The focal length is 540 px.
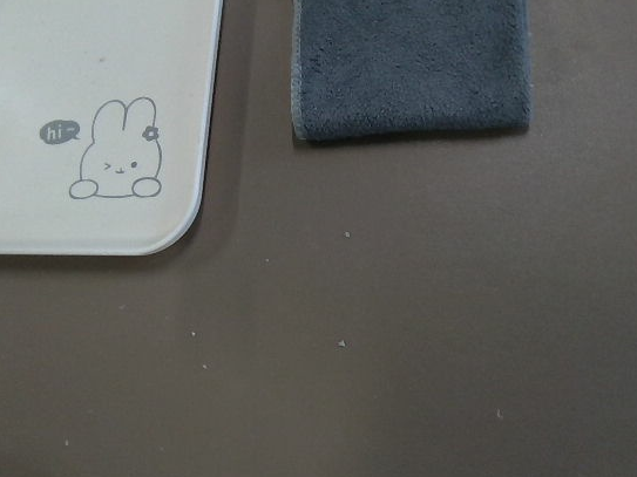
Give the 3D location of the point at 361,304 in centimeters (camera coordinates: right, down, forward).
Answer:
(2.2, 3.3, 27.3)

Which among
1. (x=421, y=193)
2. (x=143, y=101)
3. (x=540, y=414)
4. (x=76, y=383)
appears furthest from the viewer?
(x=143, y=101)

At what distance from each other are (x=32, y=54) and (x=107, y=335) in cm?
20.1

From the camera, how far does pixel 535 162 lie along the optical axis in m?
0.268

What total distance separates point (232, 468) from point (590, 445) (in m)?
0.167

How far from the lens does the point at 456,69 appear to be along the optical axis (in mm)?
281

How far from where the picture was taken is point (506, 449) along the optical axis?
242mm

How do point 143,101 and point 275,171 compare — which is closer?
point 275,171

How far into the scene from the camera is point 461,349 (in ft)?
0.841

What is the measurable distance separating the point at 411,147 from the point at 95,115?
7.75 inches

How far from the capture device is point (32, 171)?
1.121ft

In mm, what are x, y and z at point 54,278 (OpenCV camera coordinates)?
(-153, 23, 321)

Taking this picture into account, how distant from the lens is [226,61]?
32.8 centimetres

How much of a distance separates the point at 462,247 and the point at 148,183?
0.182m

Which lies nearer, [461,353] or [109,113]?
[461,353]

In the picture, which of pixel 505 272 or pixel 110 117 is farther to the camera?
pixel 110 117

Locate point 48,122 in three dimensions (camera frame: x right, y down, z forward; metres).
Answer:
(-0.171, -0.074, 0.348)

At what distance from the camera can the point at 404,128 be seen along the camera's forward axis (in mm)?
282

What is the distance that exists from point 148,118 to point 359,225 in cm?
14.8

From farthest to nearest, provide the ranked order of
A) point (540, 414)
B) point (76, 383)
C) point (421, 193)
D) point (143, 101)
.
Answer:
point (143, 101)
point (76, 383)
point (421, 193)
point (540, 414)

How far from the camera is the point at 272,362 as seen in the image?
10.92 inches

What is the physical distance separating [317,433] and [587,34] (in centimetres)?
24.5

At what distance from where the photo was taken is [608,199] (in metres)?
0.256
